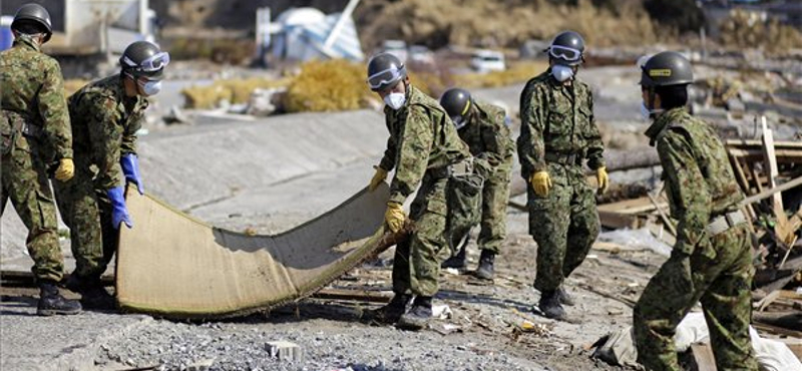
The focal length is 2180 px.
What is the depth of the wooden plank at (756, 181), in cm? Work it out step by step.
Edge pixels: (750, 165), (760, 192)
Real size ≈ 26.2 cm
Size in pixels = √((760 − 750)² + (192 − 165)²) = 29 px
Depth = focal length × real size ÷ size in pixels = 2180 × 26.2 ÷ 29 = 1969.5 cm
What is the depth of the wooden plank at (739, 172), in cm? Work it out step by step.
Edge pixels: (728, 149), (748, 196)
Real size ≈ 45.4 cm
Size in pixels = √((748 − 728)² + (196 − 149)²) = 51 px
Depth = focal length × real size ÷ size in pixels = 2180 × 45.4 ÷ 51 = 1940.6 cm
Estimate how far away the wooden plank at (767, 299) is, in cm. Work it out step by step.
Edge pixels: (756, 310), (779, 290)
Real size ≈ 24.2 cm
Size in pixels = √((779 − 756)² + (310 − 290)²) = 30 px
Depth = focal length × real size ÷ size in pixels = 2180 × 24.2 ÷ 30 = 1758.5 cm
